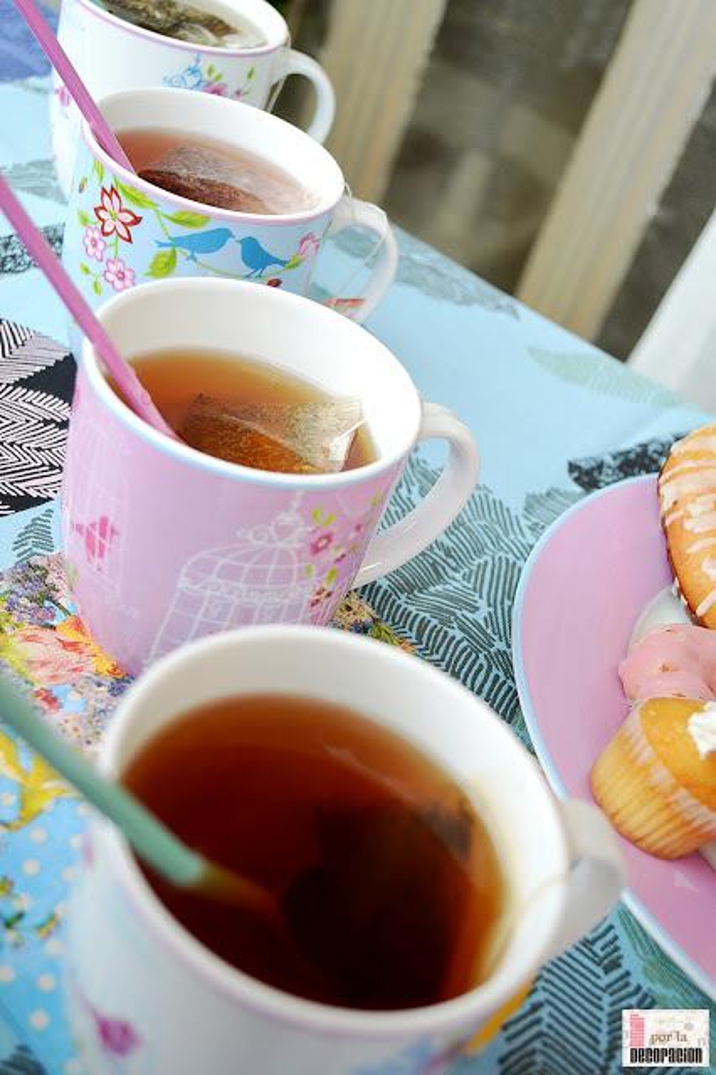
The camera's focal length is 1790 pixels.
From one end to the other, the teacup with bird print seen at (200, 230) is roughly 8.8 cm.
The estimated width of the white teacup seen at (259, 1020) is 8.9 cm.
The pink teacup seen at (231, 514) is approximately 8.7 cm in width.
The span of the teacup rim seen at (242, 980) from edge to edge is 8.1 cm.
